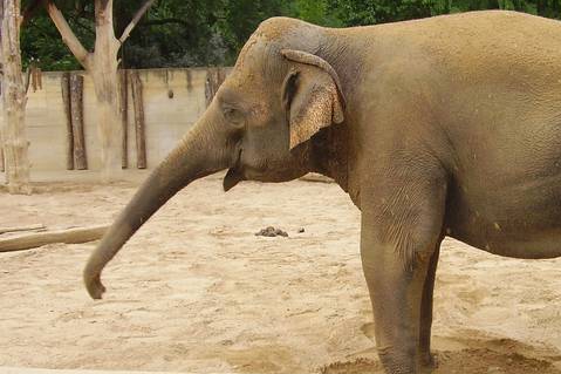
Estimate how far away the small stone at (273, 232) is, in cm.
907.4
